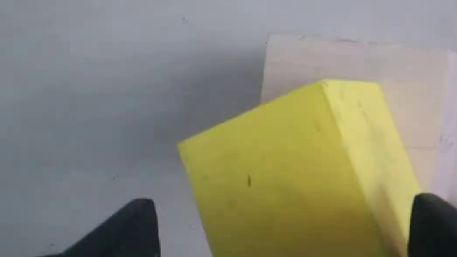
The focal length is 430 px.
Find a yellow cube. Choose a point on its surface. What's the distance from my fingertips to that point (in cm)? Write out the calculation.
Where the fingertips would meet: at (283, 229), depth ≈ 12.0 cm
Yellow cube: at (306, 186), depth ≈ 12.6 cm
Forward = object depth - fingertip depth = 12.6 - 12.0 = 0.6 cm
Right of the fingertips ≈ 0.7 cm
Down from the fingertips ≈ -1.1 cm
Distance = sqrt(forward^2 + right^2 + down^2) = sqrt(0.6^2 + 0.7^2 + (-1.1)^2) = 1.4 cm
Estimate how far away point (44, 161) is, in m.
0.425
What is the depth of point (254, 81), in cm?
29.9
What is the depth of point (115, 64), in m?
0.368
